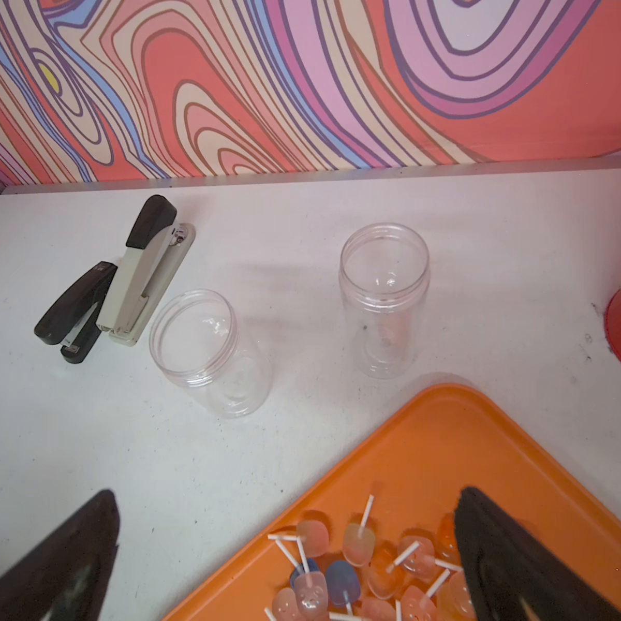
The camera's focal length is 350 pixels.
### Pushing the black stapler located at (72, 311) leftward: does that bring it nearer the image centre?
no

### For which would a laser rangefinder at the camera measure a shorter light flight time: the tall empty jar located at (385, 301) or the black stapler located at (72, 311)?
the tall empty jar

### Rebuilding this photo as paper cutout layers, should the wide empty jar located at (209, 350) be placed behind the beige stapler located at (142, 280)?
no

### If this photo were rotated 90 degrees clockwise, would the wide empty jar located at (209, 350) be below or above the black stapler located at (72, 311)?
below

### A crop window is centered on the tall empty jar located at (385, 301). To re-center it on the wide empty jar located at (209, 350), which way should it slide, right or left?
left

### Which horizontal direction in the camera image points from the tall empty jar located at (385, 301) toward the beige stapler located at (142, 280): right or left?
left

